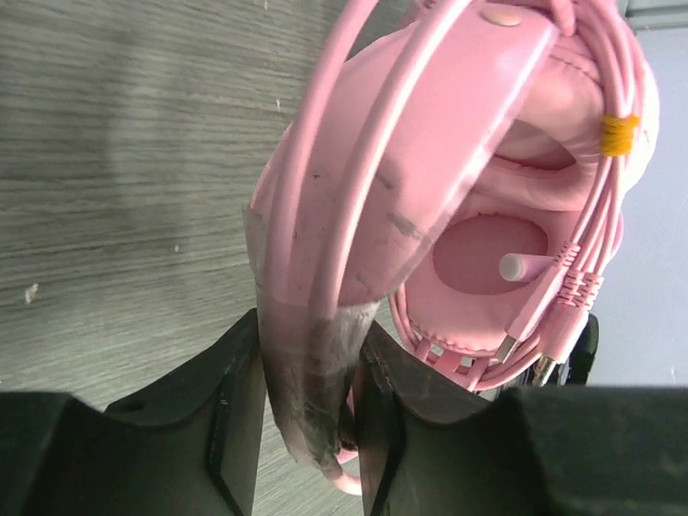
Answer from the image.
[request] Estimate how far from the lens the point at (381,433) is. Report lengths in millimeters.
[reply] 83 mm from the camera.
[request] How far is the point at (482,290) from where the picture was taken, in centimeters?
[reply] The depth is 18.5 cm.
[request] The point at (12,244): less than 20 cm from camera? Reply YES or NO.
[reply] YES
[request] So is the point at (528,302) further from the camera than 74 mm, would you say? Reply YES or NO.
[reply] YES
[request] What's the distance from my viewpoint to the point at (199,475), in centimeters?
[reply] The camera is 6.3 cm from the point at (199,475).
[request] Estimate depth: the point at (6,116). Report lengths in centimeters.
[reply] Approximately 11.3 cm.
